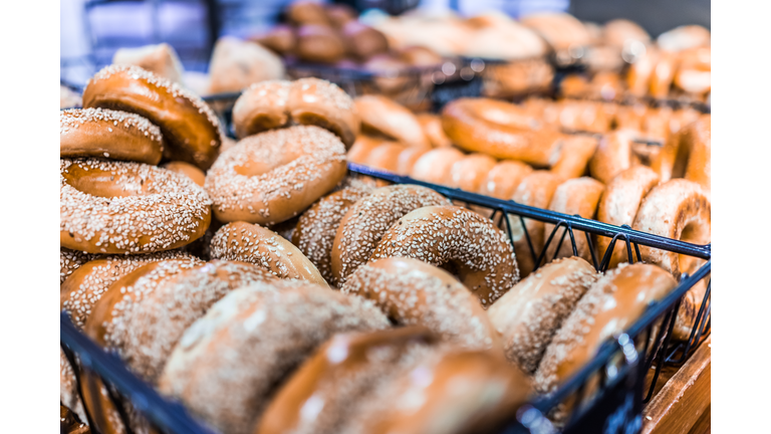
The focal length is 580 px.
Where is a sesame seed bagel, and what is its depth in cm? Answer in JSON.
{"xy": [425, 299], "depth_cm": 36.3}
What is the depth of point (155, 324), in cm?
35.8
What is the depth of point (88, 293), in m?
0.43
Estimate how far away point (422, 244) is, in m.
0.45
